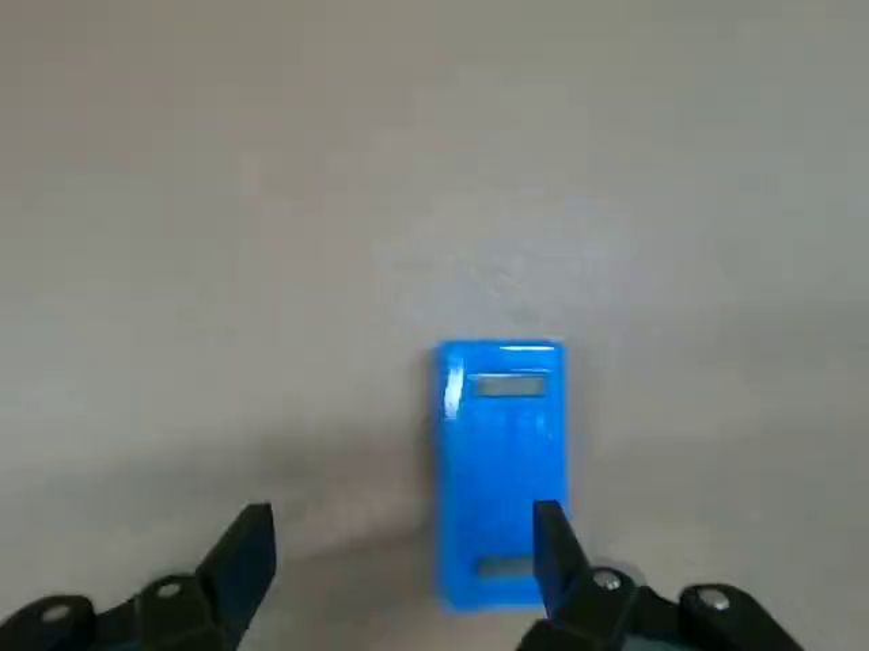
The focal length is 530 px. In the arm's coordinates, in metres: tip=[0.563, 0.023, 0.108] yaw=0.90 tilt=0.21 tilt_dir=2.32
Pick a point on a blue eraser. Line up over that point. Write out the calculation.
Blue eraser: pixel (498, 396)
Going straight down, the gripper lands at: (413, 459)
Gap right in the image: about 0.038 m
Gap up in the image: about 0.031 m
Image right, in the arm's axes = (cos(yaw), sin(yaw)) = (cos(0.90), sin(0.90)) = (0.622, 0.783)
Image up, in the arm's axes = (-sin(yaw), cos(yaw)) = (-0.783, 0.622)
Move = gap right * image right + gap up * image up = 0.038 * (0.622, 0.783) + 0.031 * (-0.783, 0.622) = (-0.001, 0.049) m
Goal = tip + move = (0.563, 0.023) + (-0.001, 0.049) = (0.562, 0.072) m
Length of the move = sqrt((-0.001)^2 + 0.049^2) = 0.049 m
Already lined up (within 0.02 m)? 0.049 >= 0.02, so no
